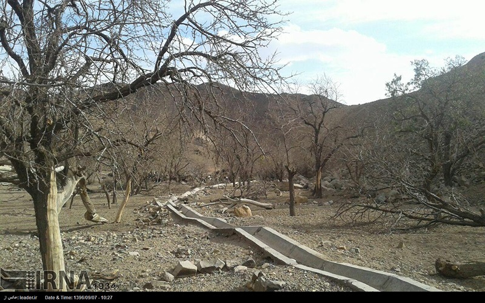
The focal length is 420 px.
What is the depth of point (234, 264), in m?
7.352
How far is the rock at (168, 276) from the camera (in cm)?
664.8
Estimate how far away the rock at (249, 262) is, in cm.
742.6
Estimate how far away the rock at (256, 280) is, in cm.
581.2
